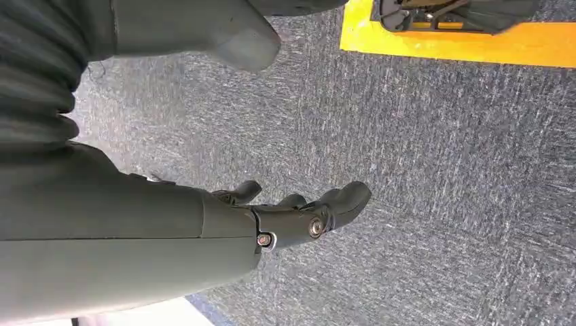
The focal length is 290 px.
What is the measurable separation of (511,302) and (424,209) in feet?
0.692

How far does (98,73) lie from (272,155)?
1087mm

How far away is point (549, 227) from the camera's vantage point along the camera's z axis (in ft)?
1.493

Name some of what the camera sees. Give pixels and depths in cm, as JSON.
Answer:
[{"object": "carpet", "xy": [442, 191], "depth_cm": 53.8}]

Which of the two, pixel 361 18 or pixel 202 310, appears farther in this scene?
pixel 202 310

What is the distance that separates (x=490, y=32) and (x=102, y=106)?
1501 millimetres

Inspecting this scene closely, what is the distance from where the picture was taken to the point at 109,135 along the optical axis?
138.6 cm

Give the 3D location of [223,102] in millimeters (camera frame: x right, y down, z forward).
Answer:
(-187, -180, 849)

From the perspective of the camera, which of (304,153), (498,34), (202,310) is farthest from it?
(202,310)

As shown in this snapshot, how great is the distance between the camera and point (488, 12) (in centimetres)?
43.3

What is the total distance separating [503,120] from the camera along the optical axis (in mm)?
459

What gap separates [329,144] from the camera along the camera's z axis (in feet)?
2.174

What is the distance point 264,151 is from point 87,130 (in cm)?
124.7

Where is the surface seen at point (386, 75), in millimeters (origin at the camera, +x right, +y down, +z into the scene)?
(184, -170, 553)

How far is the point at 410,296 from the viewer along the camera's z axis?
24.60 inches

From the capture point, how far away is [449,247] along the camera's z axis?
0.553 metres

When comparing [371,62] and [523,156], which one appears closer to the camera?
[523,156]

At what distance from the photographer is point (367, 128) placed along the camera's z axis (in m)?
0.599
